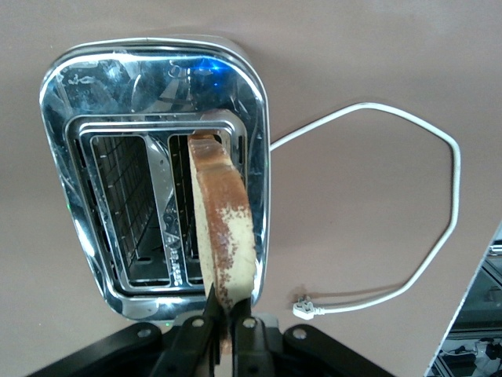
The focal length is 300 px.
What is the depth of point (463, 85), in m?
0.380
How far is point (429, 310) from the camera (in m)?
0.582
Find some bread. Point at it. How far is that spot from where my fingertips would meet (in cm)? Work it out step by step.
Where the fingertips would meet: at (232, 300), depth ≈ 16.4 cm
Bread: at (223, 220), depth ≈ 12.3 cm
Forward = object depth - fingertip depth = 12.3 - 16.4 = -4.1 cm
Right of the fingertips ≈ -0.1 cm
Down from the fingertips ≈ -4.7 cm
Total distance = sqrt(forward^2 + right^2 + down^2) = sqrt((-4.1)^2 + (-0.1)^2 + (-4.7)^2) = 6.2 cm
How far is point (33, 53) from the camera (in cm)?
33.5
